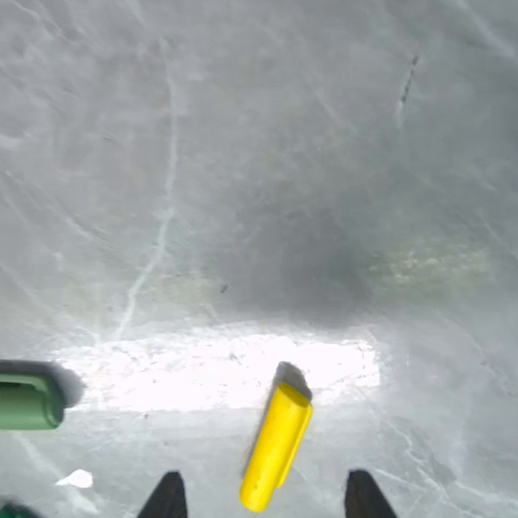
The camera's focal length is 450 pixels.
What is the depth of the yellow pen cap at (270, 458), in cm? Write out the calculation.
True size ~ 4.2 cm
Edges: (250, 509), (298, 391)
Size in the image = sqrt((298 - 250)**2 + (509 - 391)**2) = 127 px
Depth = focal length * true size / size in the image = 450 * 4.2 / 127 = 14.9 cm
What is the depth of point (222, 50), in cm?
13.6
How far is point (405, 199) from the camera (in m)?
0.141
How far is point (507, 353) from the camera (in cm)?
14.9
